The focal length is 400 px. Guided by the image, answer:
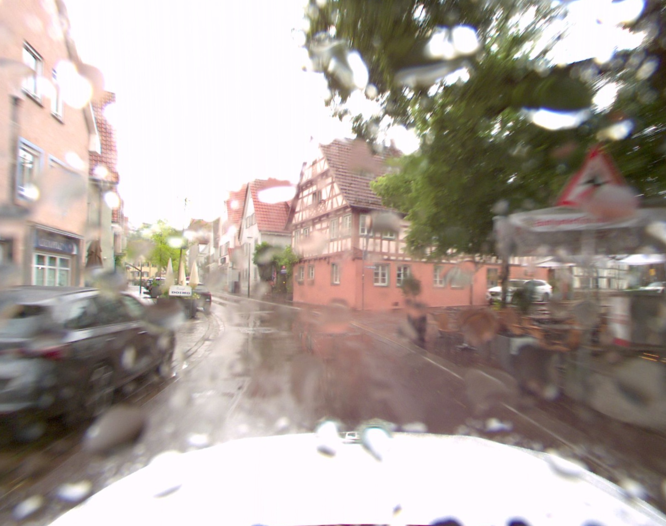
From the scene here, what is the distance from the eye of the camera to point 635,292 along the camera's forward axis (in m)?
5.25

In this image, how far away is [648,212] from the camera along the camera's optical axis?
557 cm

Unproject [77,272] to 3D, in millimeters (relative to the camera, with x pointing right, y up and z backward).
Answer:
(-8929, -336, -14571)

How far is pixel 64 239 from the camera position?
45.2 ft

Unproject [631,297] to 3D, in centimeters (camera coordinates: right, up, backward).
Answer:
(443, -50, -575)

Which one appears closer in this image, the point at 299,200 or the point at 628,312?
the point at 628,312

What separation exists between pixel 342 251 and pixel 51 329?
1884cm

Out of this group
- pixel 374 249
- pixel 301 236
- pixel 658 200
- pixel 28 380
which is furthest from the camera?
pixel 301 236

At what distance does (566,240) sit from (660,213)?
152 inches

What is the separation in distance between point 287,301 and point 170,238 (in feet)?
35.0

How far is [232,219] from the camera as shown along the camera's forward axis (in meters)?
50.9

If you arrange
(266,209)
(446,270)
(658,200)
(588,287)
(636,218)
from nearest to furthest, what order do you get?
(636,218)
(658,200)
(588,287)
(446,270)
(266,209)

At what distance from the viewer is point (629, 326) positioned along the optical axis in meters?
5.72

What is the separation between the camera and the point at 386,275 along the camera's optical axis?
883 inches

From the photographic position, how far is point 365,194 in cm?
2276

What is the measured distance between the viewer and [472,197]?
9.74 meters

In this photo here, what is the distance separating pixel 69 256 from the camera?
1443cm

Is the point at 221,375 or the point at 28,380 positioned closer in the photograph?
the point at 28,380

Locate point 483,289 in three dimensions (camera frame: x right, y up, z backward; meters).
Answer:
(9.79, -1.68, -25.69)

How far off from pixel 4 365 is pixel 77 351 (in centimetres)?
58

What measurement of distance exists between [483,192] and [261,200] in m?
30.6

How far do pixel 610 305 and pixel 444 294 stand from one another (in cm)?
1862

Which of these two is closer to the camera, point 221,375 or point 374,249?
point 221,375
